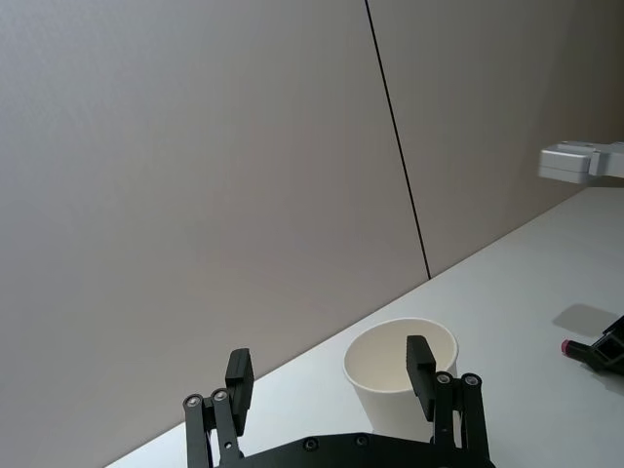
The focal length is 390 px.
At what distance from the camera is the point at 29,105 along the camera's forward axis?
34.8 centimetres

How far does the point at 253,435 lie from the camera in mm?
405

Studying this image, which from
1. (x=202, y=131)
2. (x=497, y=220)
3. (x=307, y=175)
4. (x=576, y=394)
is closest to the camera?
(x=576, y=394)

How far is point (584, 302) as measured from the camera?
451 millimetres

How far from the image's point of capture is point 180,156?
41.4 centimetres

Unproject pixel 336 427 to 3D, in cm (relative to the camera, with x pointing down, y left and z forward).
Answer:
(20.1, -2.4, 38.6)

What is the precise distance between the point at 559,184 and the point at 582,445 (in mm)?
561

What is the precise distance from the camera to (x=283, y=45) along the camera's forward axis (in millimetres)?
448

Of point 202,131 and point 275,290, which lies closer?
point 202,131

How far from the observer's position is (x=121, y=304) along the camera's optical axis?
406 millimetres

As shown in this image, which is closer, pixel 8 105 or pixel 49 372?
pixel 8 105

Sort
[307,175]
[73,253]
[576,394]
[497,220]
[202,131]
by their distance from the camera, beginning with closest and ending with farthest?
[576,394], [73,253], [202,131], [307,175], [497,220]

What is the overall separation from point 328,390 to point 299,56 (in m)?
0.394

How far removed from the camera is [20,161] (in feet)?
1.149

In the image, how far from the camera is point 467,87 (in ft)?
1.914

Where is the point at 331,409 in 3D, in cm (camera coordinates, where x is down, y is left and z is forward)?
(19.4, -2.0, 40.8)

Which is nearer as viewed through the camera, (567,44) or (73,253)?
(73,253)

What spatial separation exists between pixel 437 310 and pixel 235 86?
0.385 meters

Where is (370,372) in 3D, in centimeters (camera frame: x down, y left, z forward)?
(12.3, -4.8, 32.6)

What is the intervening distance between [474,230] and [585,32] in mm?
417

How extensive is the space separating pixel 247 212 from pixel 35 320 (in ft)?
0.780

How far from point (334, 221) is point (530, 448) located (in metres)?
0.315

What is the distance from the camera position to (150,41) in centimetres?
38.5
